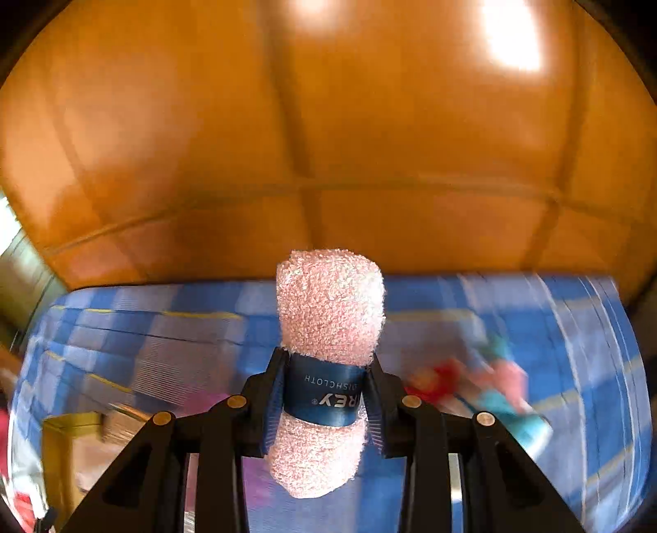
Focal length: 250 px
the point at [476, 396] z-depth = 0.21 metres
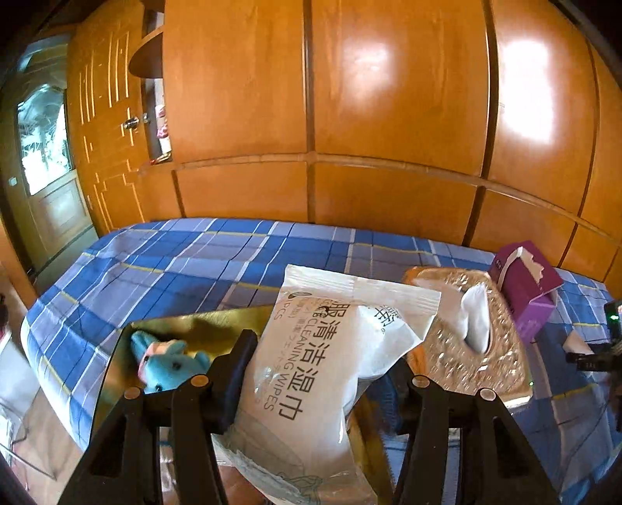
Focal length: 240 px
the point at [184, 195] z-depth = 0.59 metres
